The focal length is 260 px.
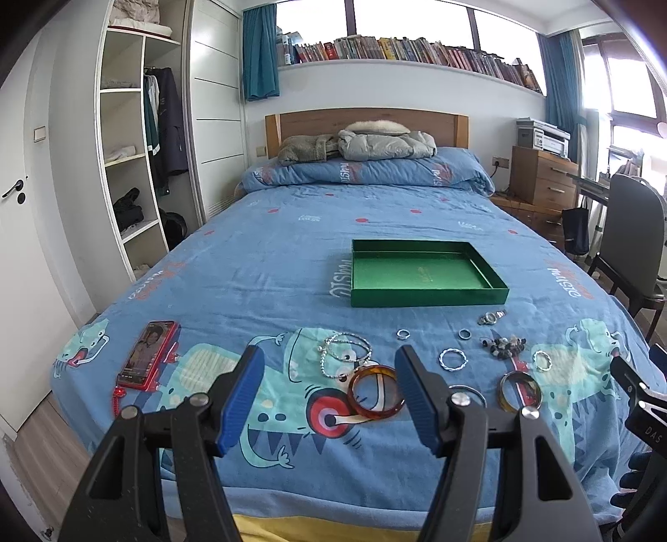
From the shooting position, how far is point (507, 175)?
64.90 inches

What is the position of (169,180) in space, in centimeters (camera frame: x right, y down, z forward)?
(-103.6, -64.6, 132.2)

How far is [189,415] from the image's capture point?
64 millimetres

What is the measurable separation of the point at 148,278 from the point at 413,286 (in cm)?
68.9

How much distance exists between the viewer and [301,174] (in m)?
1.41

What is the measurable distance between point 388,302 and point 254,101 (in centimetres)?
205.8

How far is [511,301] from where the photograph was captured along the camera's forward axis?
40.7 cm

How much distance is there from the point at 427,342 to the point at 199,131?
1.65 metres

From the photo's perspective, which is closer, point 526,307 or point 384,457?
point 384,457

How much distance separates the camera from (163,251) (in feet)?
3.99

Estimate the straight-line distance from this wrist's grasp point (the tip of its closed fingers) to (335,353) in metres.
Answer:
0.23

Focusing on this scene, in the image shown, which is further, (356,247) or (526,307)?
(356,247)

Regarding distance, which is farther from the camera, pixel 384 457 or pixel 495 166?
pixel 495 166

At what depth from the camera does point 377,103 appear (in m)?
1.55

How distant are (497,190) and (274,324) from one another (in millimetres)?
2171

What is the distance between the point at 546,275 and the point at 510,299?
0.21 meters

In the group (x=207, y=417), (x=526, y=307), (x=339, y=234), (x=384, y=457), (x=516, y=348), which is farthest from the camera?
(x=339, y=234)

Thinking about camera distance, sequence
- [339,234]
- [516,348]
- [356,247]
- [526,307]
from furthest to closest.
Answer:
[339,234]
[356,247]
[526,307]
[516,348]

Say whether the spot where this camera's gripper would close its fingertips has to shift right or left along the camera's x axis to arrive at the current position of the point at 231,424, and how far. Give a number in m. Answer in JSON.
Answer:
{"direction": "left", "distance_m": 0.032}

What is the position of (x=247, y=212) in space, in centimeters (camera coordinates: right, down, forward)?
(-34.7, -28.7, 101.5)

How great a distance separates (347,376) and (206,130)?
5.529ft

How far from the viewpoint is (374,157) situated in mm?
1330

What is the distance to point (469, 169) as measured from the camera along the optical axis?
50.16 inches

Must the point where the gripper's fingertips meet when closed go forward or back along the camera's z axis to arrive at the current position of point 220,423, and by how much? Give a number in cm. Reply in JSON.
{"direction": "back", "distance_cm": 6.6}

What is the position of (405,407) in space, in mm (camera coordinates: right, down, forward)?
(91, 153, 273)

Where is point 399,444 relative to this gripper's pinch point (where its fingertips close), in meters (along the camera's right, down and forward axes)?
(0.076, 0.143, 0.101)

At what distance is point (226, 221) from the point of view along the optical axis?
0.96 meters
